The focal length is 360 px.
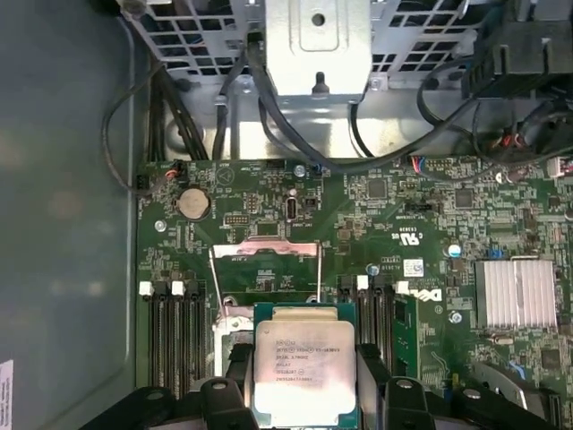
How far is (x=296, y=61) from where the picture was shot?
161mm

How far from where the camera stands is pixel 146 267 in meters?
0.238

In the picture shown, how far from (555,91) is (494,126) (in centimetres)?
7.1

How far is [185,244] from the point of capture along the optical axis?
0.239 m

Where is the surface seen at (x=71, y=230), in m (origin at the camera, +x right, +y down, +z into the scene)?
(-0.104, 0.006, 0.172)

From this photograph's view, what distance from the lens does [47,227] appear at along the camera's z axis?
0.505 ft

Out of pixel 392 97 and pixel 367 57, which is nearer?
pixel 367 57

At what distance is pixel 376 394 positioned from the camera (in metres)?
0.115

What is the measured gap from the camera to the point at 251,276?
0.236 metres

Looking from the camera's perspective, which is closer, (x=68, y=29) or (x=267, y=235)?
(x=68, y=29)

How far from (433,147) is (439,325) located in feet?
0.402

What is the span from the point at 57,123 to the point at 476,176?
0.789 feet

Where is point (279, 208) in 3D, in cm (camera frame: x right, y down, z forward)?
(-0.3, -0.7, 24.0)

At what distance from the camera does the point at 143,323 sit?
23.4 centimetres

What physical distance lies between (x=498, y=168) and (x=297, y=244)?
146 millimetres

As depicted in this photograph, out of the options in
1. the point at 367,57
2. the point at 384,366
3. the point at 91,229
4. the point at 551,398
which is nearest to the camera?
the point at 384,366

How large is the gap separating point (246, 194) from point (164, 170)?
59mm

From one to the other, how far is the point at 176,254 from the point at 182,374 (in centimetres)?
7.8

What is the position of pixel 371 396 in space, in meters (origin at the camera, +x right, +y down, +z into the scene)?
(0.030, 0.062, 0.123)

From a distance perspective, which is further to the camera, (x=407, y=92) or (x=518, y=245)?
(x=407, y=92)

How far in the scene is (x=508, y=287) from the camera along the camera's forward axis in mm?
223

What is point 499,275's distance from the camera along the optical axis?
22.3cm

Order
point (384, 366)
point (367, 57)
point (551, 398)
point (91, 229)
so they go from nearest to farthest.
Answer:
point (384, 366)
point (367, 57)
point (91, 229)
point (551, 398)
